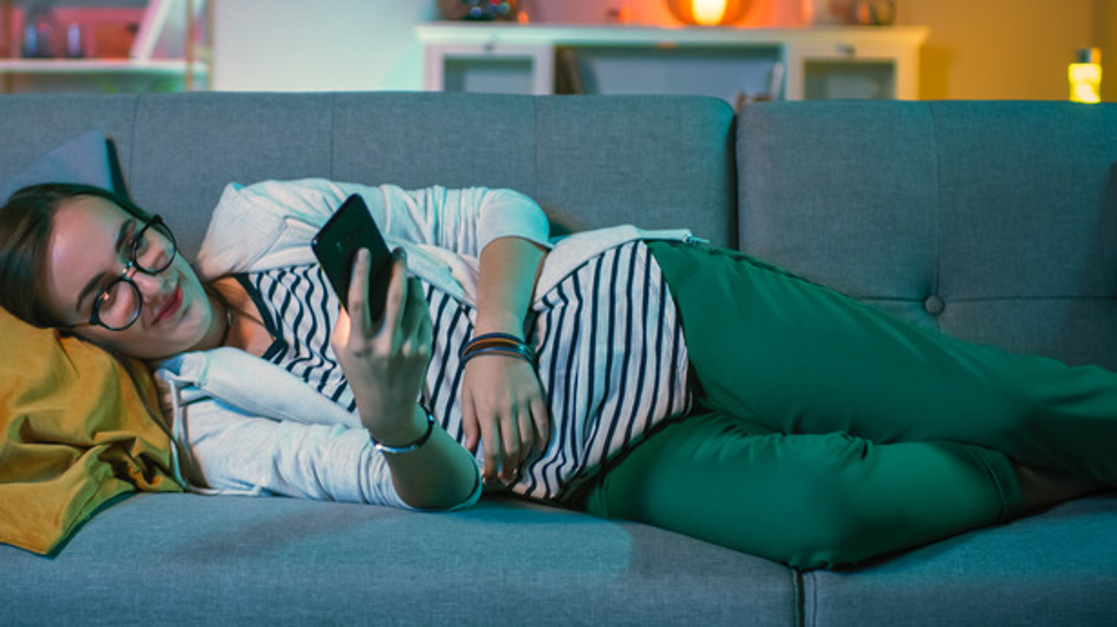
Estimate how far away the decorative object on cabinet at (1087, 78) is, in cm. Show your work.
Opposite edges: (1086, 47), (1086, 103)
True size ~ 18.2 cm
Size in pixels = 103 - 47 = 56 px
Focal length ~ 1050 px
Distance from the camera = focal length * true size / size in pixels = 1050 * 18.2 / 56 = 341.2 cm
